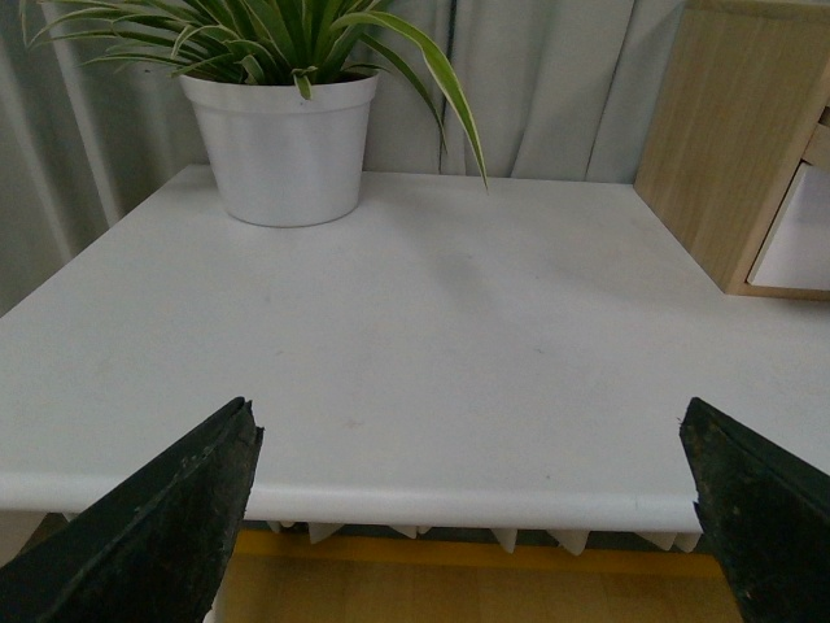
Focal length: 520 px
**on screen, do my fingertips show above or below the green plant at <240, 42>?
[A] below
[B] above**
[A]

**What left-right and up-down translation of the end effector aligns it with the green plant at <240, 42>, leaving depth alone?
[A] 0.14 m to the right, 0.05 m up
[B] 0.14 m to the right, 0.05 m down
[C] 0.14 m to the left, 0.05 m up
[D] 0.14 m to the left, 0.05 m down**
[C]

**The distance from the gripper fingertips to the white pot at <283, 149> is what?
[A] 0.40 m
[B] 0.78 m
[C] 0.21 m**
[A]

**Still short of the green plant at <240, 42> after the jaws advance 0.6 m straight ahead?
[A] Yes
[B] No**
[B]

